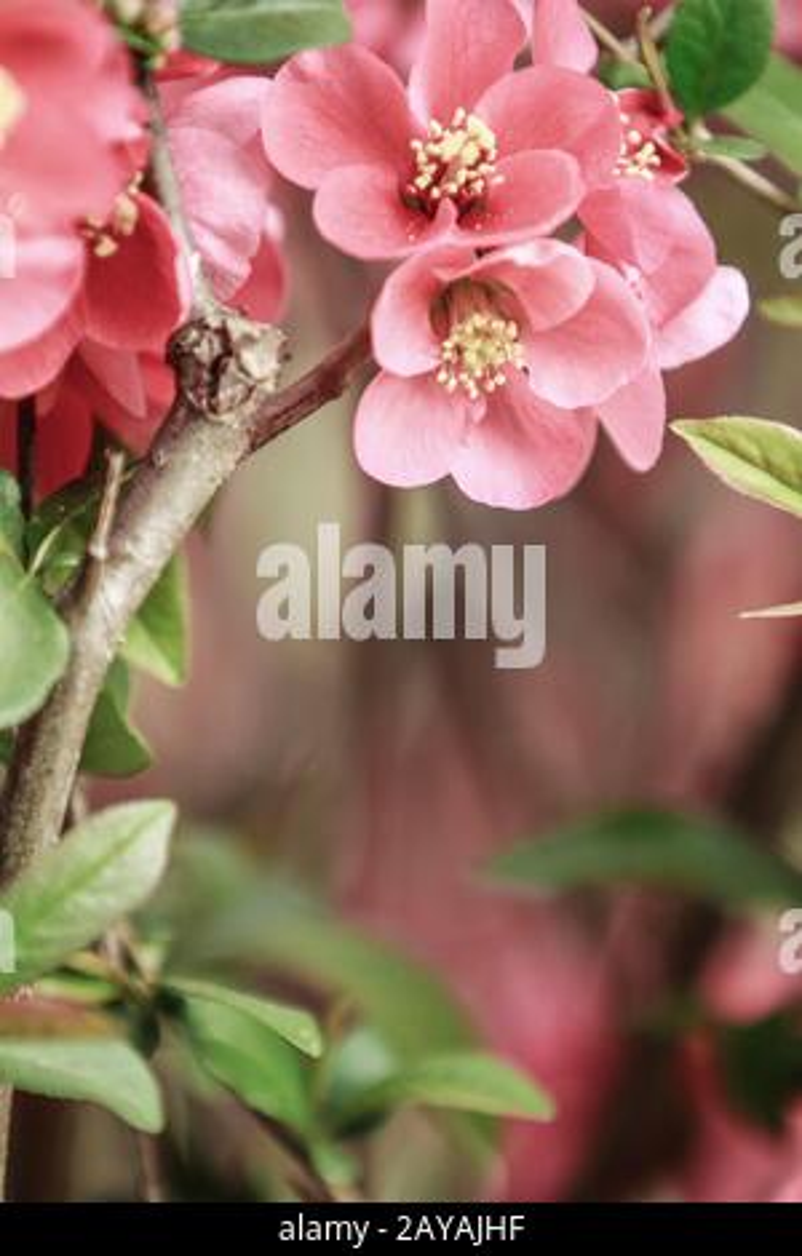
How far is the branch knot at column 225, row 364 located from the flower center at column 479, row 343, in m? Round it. 0.03 m
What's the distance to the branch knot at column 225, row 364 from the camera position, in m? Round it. 0.38 m
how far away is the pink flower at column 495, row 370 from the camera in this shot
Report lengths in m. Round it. 0.40 m
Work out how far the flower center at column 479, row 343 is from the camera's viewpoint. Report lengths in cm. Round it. 39 cm
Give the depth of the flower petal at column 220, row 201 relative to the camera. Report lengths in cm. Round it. 40 cm
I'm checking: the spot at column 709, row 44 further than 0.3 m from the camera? yes
